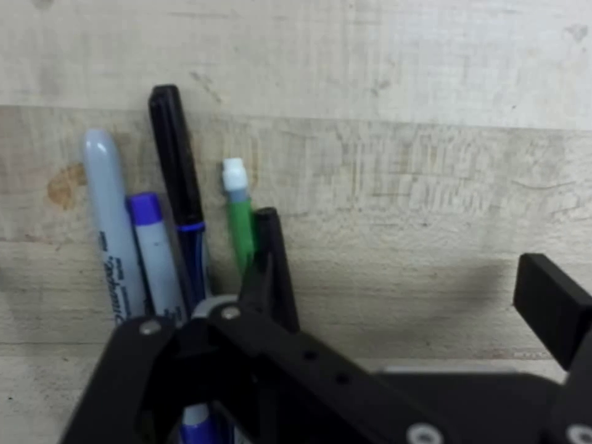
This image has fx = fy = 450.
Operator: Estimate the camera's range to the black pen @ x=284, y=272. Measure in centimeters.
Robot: roughly 16.1 cm
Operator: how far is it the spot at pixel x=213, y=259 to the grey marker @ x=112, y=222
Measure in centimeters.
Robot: roughly 3.6 cm
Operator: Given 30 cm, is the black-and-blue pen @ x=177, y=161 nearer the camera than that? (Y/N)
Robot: Y
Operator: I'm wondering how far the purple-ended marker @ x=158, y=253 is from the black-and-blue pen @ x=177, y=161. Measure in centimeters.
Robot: roughly 3.3 cm
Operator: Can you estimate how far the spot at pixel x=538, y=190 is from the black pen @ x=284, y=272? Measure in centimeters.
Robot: roughly 9.6 cm
